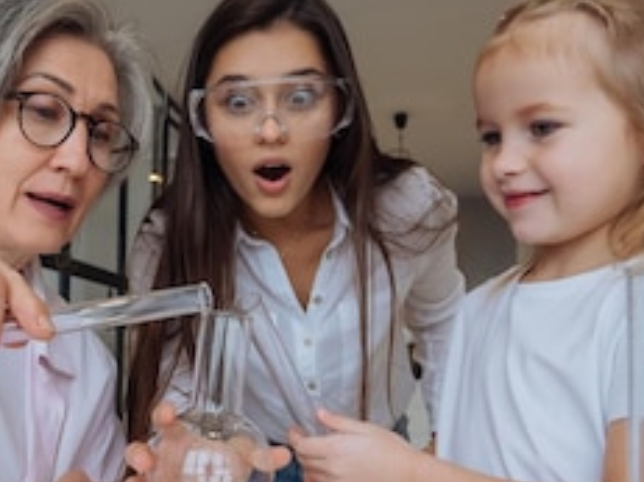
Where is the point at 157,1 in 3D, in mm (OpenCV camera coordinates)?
(-831, -1165, 4143)

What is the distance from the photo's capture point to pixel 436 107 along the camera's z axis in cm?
644

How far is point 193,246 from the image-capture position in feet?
4.35

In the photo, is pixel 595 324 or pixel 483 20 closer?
pixel 595 324

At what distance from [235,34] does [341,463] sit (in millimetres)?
792

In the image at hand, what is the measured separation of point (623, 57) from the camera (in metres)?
0.98

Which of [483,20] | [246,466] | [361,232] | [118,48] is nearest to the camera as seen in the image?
[246,466]

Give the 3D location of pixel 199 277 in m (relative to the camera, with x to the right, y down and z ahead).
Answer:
(-0.20, 0.06, 1.32)

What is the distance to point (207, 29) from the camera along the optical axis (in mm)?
1383

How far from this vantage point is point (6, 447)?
100cm

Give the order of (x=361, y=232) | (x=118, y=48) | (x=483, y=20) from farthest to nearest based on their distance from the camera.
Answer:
(x=483, y=20)
(x=361, y=232)
(x=118, y=48)

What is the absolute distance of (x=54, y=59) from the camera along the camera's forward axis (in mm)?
1038

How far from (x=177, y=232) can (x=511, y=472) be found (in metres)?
0.65

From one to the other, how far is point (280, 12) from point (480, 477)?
834 millimetres

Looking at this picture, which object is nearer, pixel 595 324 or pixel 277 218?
pixel 595 324

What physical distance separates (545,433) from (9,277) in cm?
62

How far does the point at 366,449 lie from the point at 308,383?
1.85ft

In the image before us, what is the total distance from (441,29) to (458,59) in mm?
531

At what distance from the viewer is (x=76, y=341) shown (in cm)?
106

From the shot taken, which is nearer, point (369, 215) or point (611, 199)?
point (611, 199)

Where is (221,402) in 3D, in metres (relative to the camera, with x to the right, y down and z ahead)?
(-0.10, 0.15, 0.75)

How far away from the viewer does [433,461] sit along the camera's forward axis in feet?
2.62

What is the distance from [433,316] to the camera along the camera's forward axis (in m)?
1.66
